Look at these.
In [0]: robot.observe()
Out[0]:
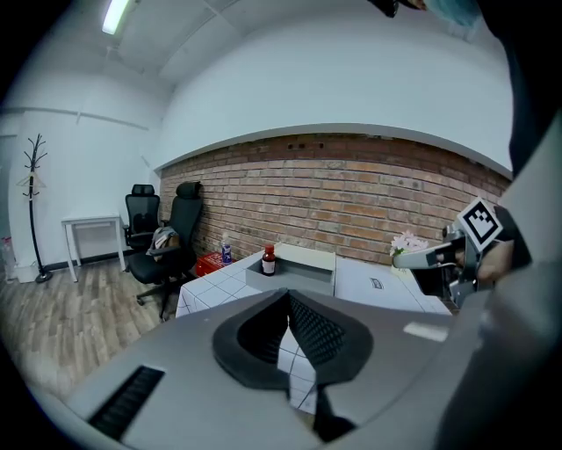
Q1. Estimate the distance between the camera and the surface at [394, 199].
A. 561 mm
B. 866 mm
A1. A.

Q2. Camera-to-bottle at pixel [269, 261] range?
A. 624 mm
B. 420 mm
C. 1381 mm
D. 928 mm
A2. B.

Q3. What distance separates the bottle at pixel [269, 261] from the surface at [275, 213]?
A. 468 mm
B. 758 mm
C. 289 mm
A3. A.

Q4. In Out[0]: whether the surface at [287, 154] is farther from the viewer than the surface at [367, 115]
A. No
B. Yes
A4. B.

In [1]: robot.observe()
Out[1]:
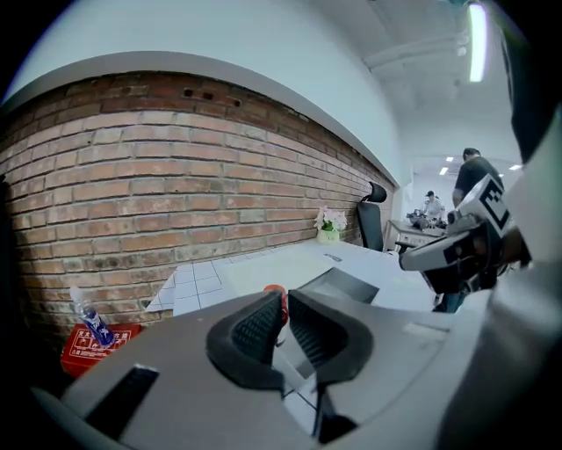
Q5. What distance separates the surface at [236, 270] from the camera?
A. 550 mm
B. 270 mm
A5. B.

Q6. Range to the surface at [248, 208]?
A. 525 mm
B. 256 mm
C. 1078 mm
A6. A.

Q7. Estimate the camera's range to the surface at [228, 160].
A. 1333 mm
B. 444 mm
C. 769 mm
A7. B.

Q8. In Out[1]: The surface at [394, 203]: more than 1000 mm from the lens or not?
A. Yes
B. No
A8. A.

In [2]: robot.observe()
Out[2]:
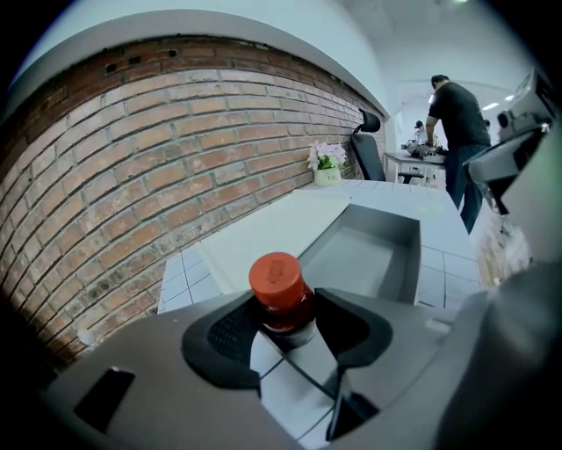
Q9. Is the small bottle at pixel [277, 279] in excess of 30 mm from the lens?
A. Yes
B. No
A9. A.

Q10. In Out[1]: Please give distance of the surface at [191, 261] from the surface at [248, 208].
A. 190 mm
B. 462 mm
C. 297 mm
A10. C.

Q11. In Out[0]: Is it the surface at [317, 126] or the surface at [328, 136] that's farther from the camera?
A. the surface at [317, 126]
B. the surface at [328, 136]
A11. B.

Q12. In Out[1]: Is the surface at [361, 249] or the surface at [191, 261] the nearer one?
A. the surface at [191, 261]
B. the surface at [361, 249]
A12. A.

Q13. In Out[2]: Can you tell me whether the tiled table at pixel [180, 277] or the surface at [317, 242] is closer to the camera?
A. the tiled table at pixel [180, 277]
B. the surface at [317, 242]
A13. B.

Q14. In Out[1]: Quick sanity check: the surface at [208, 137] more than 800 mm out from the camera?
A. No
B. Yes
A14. A.

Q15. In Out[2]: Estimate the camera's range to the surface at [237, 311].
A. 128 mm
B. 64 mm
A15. B.

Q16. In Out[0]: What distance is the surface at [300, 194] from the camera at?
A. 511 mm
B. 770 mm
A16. B.

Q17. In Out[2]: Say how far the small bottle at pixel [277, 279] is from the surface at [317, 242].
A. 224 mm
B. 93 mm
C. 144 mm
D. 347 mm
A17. C.

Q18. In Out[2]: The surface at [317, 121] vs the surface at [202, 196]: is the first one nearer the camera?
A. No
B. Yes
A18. A.

